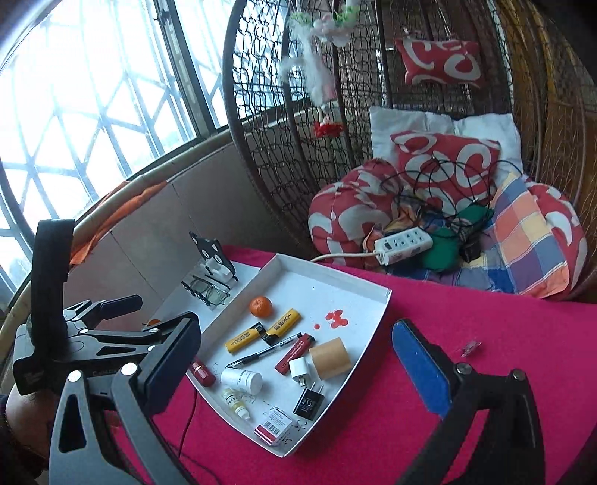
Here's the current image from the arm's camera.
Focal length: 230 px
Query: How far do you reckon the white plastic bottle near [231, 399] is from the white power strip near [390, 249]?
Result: 0.399 m
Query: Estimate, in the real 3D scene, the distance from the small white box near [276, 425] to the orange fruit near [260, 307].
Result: 0.219 m
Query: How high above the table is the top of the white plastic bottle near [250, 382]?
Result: 0.039 m
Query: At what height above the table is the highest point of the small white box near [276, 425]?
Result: 0.035 m
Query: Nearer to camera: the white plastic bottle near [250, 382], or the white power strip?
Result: the white plastic bottle
